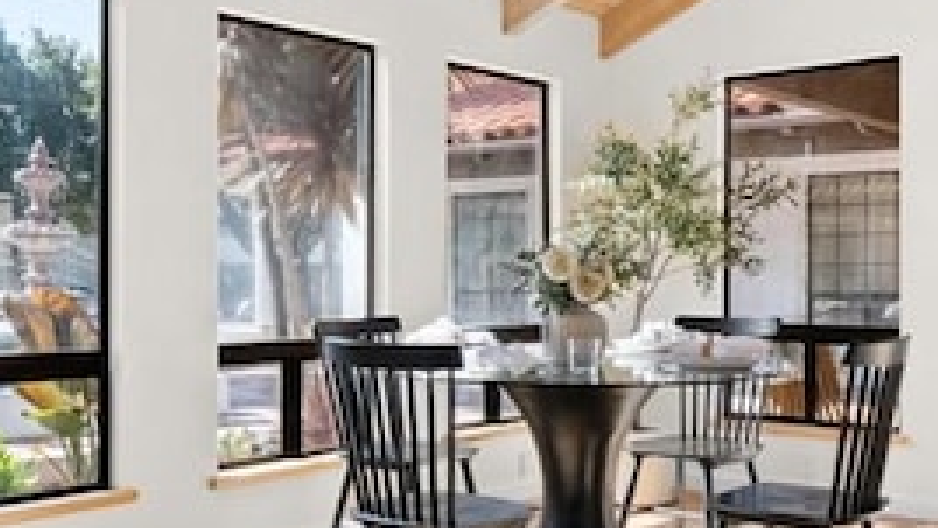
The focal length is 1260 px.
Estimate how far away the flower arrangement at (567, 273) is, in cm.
374.6
